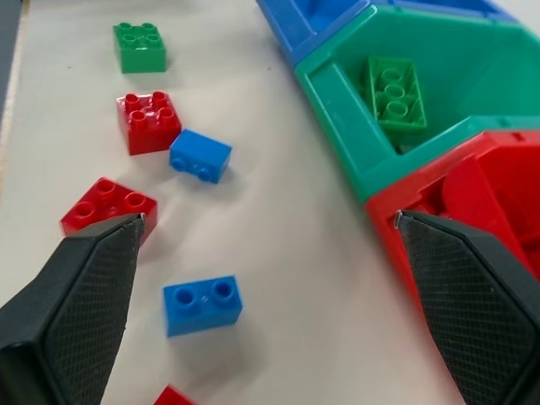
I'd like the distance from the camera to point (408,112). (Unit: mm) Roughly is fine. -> The depth is 247 millimeters.
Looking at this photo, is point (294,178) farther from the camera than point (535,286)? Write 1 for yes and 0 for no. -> 1
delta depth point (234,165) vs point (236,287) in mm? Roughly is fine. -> Around 73 millimeters deeper.
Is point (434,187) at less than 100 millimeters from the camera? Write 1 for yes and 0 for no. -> 0
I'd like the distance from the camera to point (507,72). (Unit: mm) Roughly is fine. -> 299 millimeters or so.
